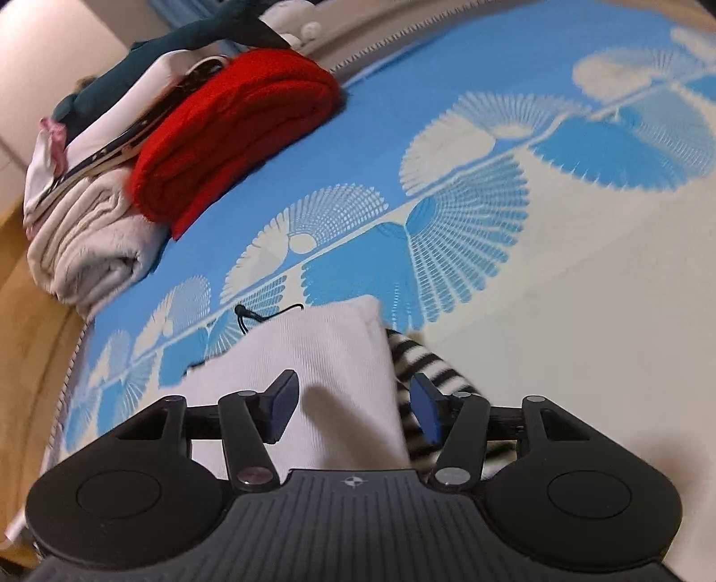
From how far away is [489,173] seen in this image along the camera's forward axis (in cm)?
31.2

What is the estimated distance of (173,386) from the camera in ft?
1.383

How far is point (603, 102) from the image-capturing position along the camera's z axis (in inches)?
10.62

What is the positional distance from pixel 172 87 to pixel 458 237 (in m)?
0.780

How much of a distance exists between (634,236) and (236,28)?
3.090 ft

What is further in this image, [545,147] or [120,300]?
[120,300]

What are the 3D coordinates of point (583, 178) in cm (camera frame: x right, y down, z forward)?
(21.1, -11.4, 24.1)

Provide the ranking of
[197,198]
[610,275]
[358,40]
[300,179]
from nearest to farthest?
[610,275], [300,179], [197,198], [358,40]

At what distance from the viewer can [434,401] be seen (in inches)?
3.91

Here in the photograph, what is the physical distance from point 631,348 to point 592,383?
0.119 feet

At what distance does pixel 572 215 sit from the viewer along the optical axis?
0.231 metres

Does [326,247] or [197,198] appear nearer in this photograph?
[326,247]

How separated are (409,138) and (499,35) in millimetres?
460

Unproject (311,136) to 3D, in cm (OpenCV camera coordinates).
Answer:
(-9.7, -36.4, 67.1)

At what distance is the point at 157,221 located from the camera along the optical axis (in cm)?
76.4

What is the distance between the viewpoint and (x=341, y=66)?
95.9 centimetres

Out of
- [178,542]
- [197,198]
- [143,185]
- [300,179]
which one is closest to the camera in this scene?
[178,542]

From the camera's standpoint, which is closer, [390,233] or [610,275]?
[610,275]

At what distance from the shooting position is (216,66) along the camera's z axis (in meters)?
0.620

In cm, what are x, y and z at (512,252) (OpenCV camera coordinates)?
(12.7, -4.0, 24.9)

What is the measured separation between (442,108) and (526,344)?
16.02 inches

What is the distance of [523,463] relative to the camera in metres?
0.057

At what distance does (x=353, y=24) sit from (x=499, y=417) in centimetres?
126.4
